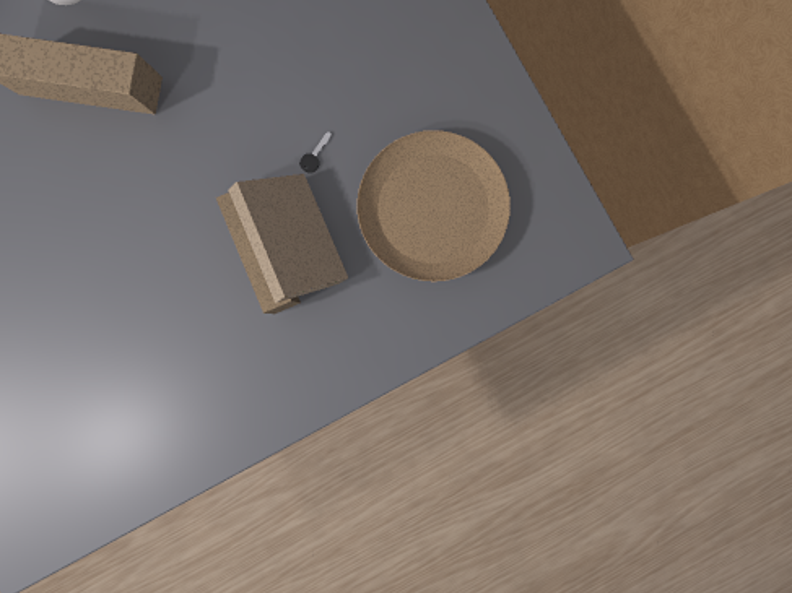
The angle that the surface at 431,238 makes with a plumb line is 90 degrees.
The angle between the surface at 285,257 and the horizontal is 45 degrees.
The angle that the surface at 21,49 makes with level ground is 0 degrees.
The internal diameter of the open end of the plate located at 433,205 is 17.4 centimetres.
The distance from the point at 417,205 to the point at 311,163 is 13.6 centimetres.
